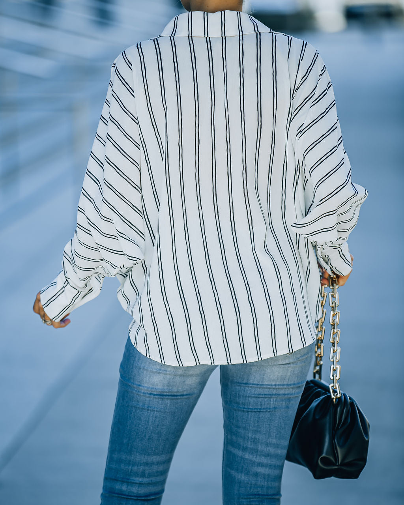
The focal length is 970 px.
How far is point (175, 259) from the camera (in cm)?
183.6
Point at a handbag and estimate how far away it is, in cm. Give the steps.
Location: (328, 412)
Edge pixels: (330, 276), (330, 476)
Size in the image = 476 - 276 = 200 px
True size ≈ 43.1 cm
Distance = focal length * true size / size in the image = 970 * 43.1 / 200 = 209.0 cm
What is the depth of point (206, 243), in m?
1.826
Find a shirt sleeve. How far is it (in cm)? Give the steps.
Location: (105, 204)
Edge pixels: (62, 317), (125, 53)
Size in the image = sqrt((125 - 62)^2 + (317 - 53)^2) = 271 px
True size ≈ 53.2 cm
Distance = focal length * true size / size in the image = 970 * 53.2 / 271 = 190.4 cm
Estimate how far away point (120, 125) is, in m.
1.826
